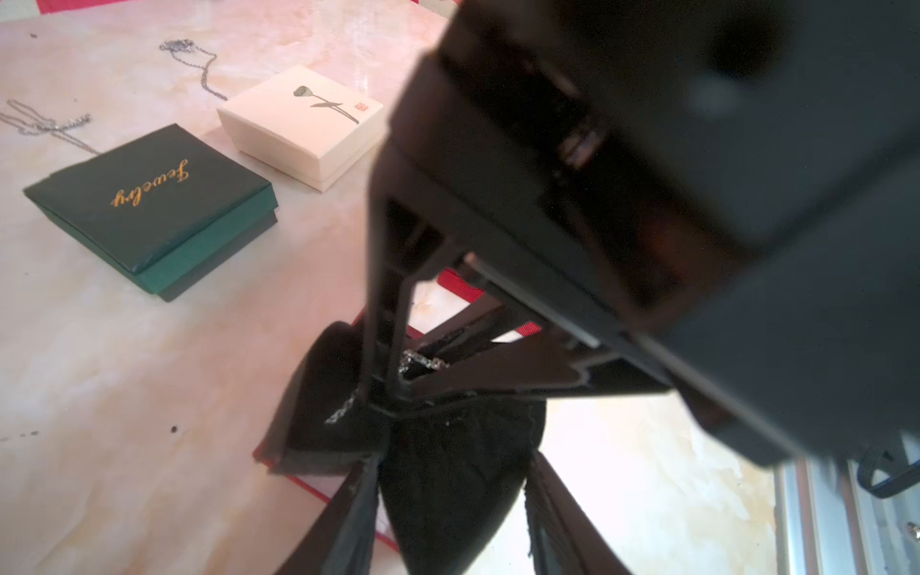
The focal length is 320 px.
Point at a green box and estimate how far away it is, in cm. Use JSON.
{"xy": [149, 198], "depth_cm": 18.0}
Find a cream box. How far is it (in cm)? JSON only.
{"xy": [304, 123], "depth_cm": 24.1}
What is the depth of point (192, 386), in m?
0.166
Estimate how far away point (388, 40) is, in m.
0.425
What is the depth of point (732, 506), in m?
0.186
